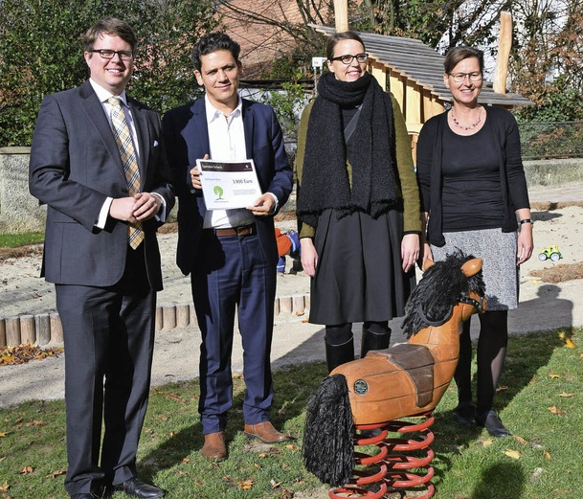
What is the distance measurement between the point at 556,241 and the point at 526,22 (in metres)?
14.5

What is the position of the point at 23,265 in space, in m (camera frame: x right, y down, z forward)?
(-3.76, 0.23, 10.72)

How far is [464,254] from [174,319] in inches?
161

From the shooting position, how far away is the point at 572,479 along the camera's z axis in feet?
13.3

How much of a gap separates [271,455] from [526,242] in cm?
203

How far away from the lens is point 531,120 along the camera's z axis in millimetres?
23757

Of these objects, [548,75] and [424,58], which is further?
[548,75]

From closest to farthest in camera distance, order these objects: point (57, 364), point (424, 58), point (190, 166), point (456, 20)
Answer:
point (190, 166)
point (57, 364)
point (424, 58)
point (456, 20)

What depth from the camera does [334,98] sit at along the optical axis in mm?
4346

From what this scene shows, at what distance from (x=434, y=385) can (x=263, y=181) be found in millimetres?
1690

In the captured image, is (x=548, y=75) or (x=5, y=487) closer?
(x=5, y=487)

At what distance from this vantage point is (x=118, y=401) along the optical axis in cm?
405

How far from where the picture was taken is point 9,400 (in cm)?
586

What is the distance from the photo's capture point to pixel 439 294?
3.78m

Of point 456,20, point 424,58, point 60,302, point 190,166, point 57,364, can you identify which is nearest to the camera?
point 60,302

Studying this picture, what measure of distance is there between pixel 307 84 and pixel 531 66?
7.04m

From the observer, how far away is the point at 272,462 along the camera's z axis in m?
4.46

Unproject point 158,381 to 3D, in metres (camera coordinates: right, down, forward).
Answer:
(-1.09, 1.09, 6.27)

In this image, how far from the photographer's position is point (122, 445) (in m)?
4.06

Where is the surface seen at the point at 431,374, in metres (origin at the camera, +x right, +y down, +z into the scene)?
(0.67, 0.60, 3.64)

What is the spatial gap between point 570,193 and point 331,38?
607 inches

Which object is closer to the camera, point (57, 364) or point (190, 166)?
point (190, 166)

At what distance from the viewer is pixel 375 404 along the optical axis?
338 centimetres
